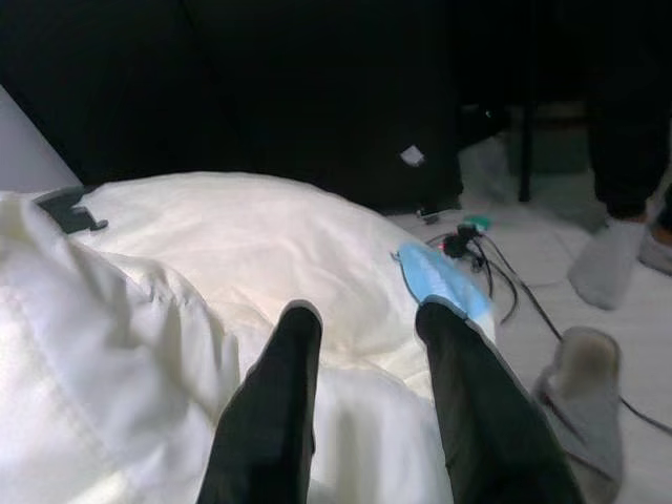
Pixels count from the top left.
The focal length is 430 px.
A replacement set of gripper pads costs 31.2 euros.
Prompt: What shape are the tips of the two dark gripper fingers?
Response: Rounded

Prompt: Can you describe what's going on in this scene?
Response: Two dark gripper fingers reach over rumpled white bedding, with a light blue face mask lying near its edge. Behind it is a large black surface, and cables and grey slippers are on the pale floor. Someone in dark trousers is partly visible on the right.

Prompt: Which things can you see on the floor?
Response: Black cables, a plug, grey slippers, someone's feet

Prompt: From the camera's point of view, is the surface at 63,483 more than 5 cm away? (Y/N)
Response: Y

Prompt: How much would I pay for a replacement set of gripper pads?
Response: A replacement set costs 31.2 euros.

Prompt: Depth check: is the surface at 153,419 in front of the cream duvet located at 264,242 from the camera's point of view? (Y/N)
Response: Y

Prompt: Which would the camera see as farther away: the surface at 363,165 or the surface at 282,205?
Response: the surface at 363,165

